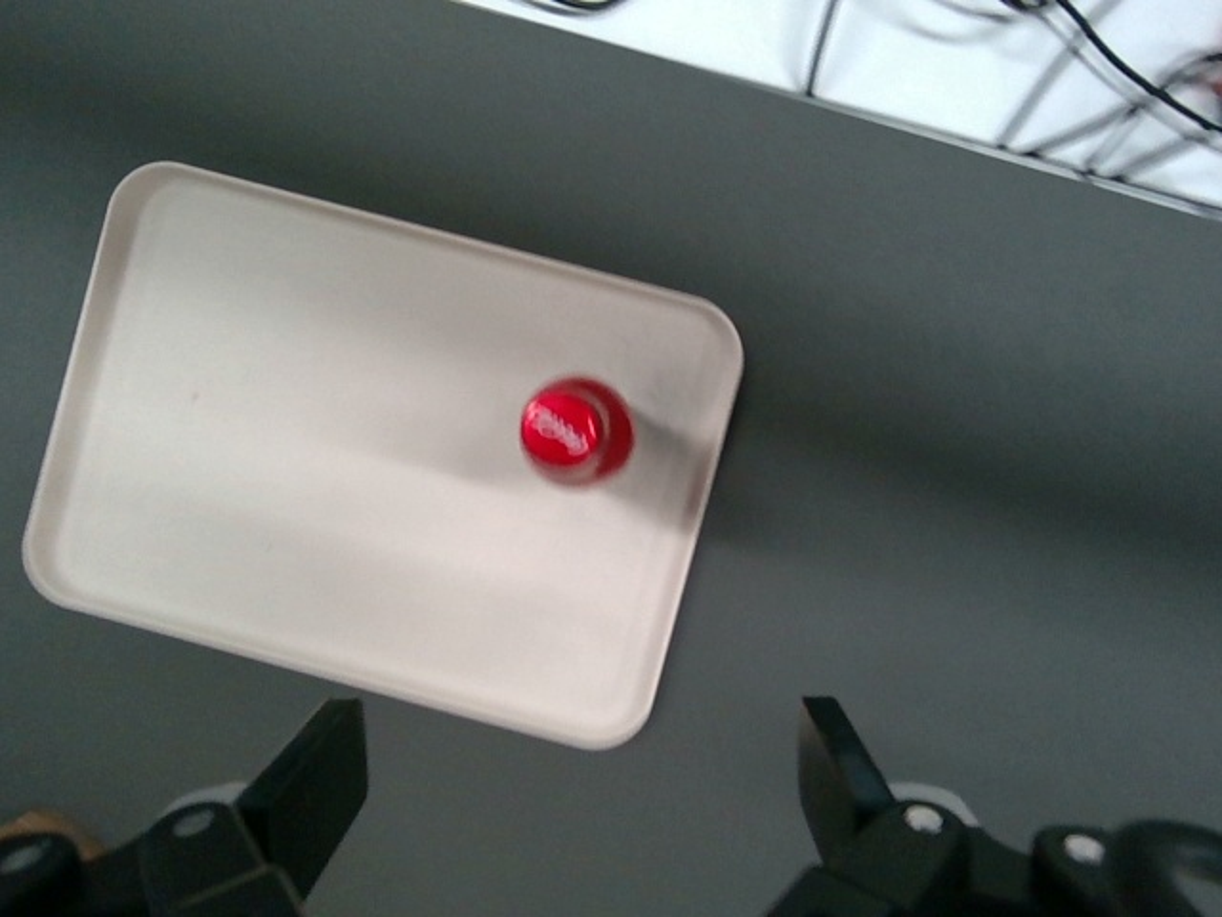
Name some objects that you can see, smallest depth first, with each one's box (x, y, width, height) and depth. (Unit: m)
- red bottle: [521, 376, 113, 109]; 0.252 m
- white plastic tray: [25, 164, 718, 583]; 0.433 m

